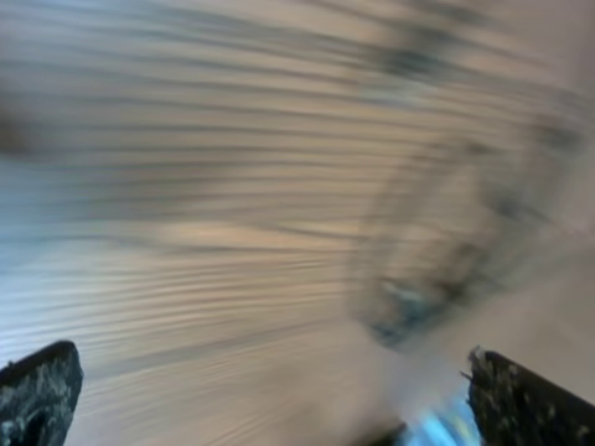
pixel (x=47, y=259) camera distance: 12.4 centimetres
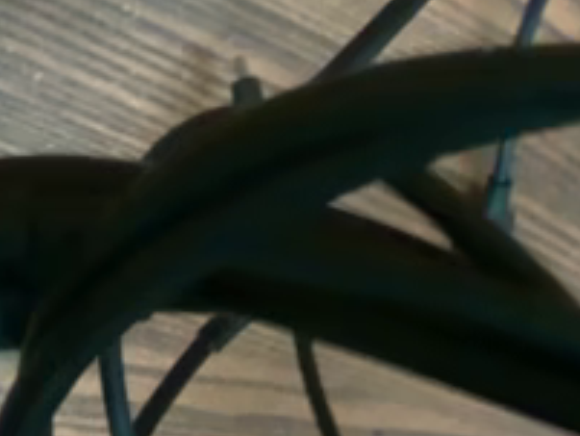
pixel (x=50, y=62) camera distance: 21.0 centimetres
